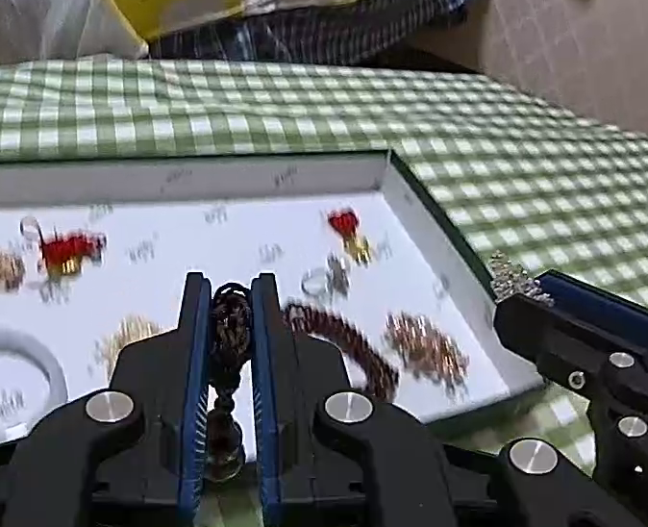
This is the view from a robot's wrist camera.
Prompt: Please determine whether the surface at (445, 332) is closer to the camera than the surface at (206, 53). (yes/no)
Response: yes

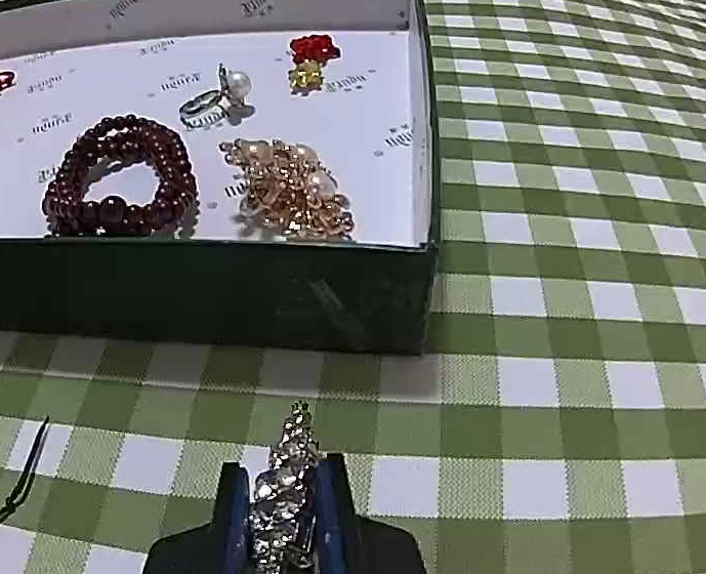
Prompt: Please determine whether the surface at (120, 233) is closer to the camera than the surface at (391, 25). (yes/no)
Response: yes

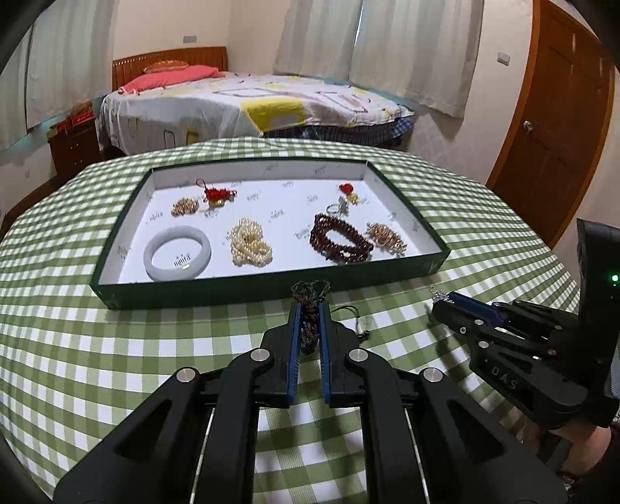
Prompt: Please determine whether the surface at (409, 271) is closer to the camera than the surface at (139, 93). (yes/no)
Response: yes

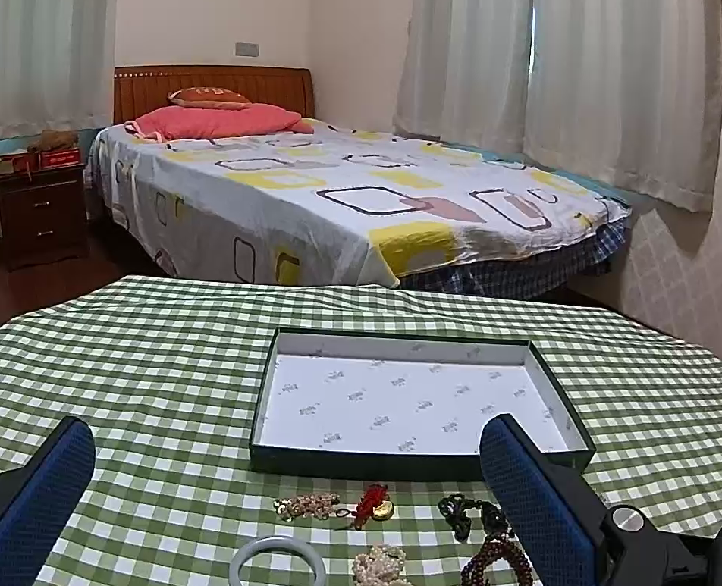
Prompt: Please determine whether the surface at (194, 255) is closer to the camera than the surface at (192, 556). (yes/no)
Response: no

